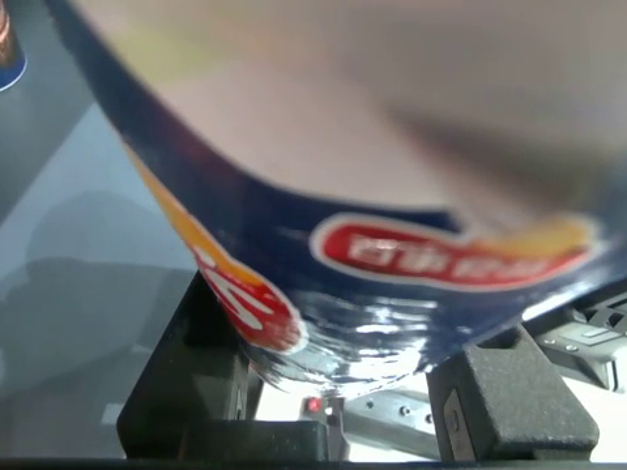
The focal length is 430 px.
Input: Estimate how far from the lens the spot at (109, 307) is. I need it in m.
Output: 0.223
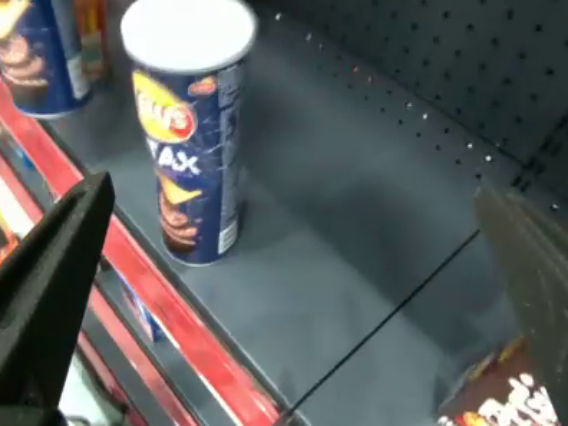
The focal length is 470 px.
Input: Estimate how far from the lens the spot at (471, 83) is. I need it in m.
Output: 0.440
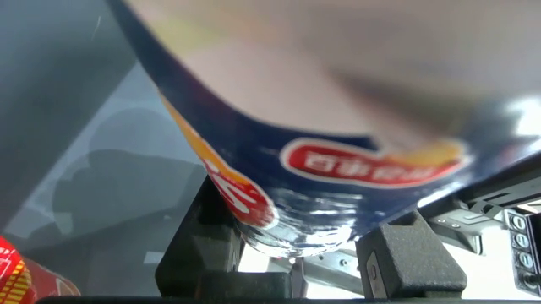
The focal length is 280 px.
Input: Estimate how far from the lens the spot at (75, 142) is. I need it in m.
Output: 0.210
